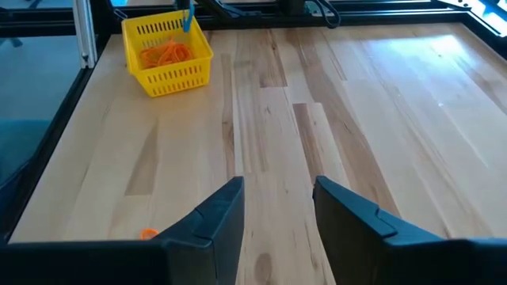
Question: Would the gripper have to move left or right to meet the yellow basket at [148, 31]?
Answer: Should be left.

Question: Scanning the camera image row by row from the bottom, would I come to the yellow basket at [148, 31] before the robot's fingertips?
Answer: No.

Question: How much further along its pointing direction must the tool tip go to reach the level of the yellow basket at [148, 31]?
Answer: Roughly 37.5 cm.

